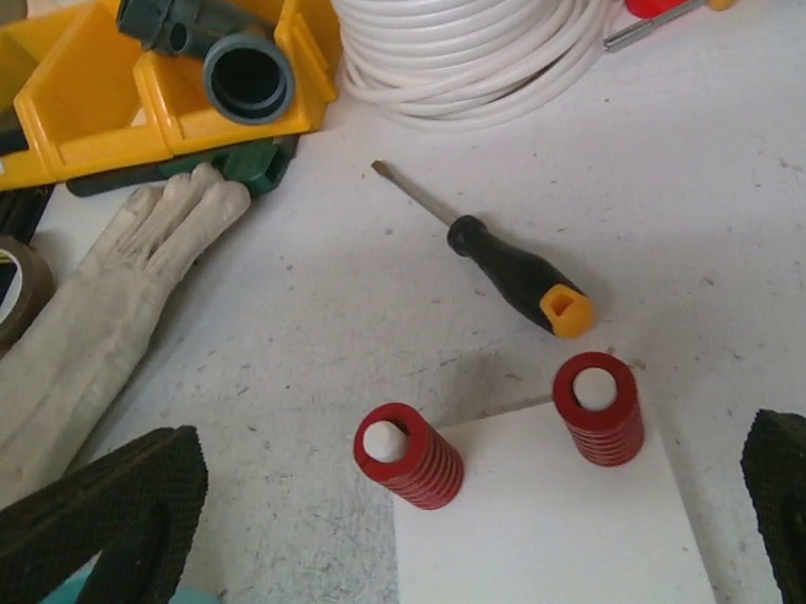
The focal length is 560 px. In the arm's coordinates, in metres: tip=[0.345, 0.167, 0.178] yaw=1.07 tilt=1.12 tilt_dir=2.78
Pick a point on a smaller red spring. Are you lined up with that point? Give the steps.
Smaller red spring: at (426, 477)
Spot straight below the gripper: (584, 573)
Offset right in the picture ≈ -0.049 m
Offset up in the picture ≈ 0.028 m
Picture right, in the arm's axes = (cos(yaw), sin(yaw)) = (cos(1.07), sin(1.07)) = (0.480, 0.877)
Picture up, in the arm's axes = (-sin(yaw), cos(yaw)) = (-0.877, 0.480)
Move = offset right * picture right + offset up * picture up = -0.049 * (0.480, 0.877) + 0.028 * (-0.877, 0.480) = (-0.048, -0.030) m
Target = tip + move = (0.345, 0.167) + (-0.048, -0.030) = (0.297, 0.137) m
Length of the move = sqrt((-0.048)^2 + (-0.030)^2) = 0.057 m
Lined up (within 0.02 m)? 0.057 >= 0.02, so no
